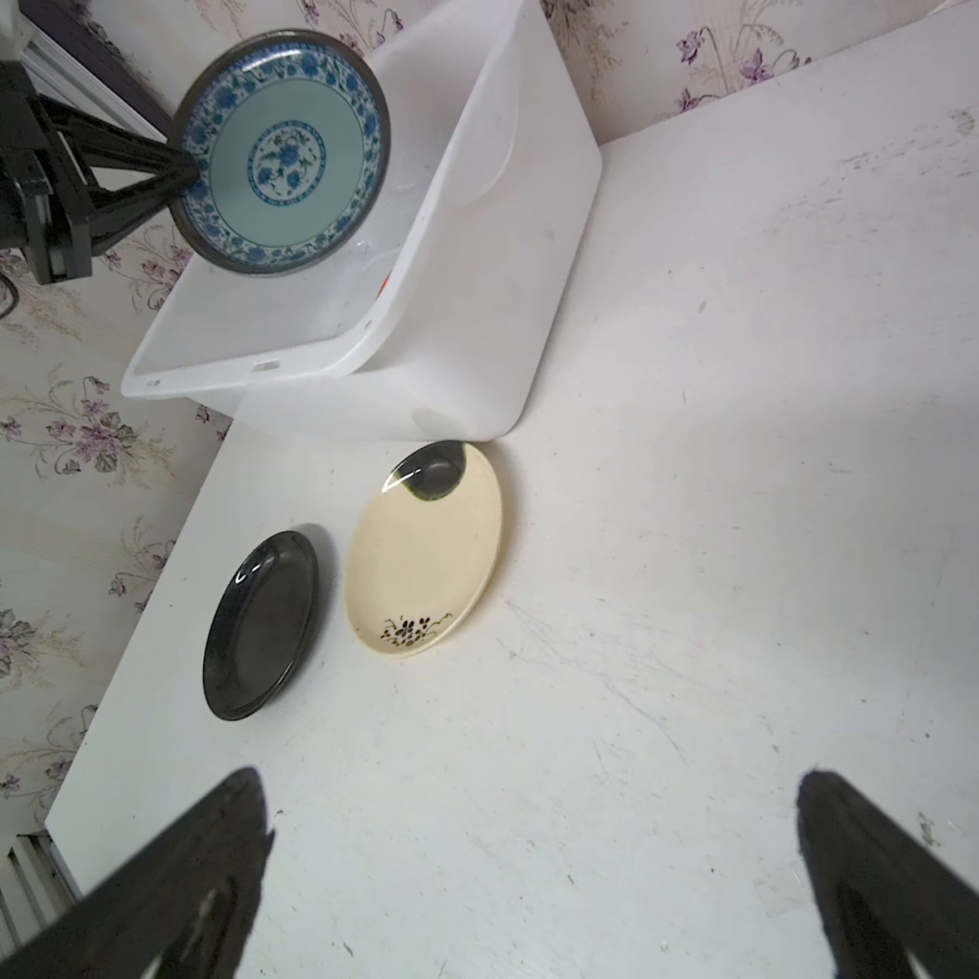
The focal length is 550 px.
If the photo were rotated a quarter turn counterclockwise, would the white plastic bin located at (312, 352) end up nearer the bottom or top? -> bottom
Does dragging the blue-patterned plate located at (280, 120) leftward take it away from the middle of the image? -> yes
